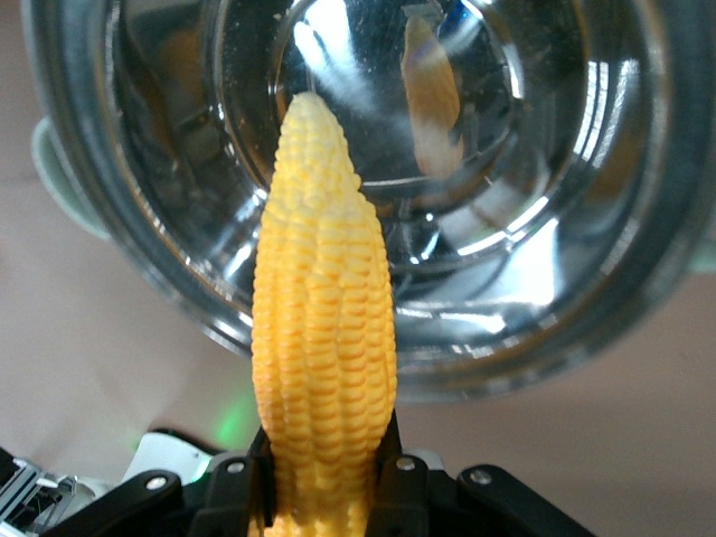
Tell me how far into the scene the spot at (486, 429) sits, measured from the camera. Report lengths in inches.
Depth: 16.7 inches.

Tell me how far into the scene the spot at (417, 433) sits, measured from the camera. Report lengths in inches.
Depth: 18.0 inches.

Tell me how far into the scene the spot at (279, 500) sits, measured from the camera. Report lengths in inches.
Depth: 5.1 inches.

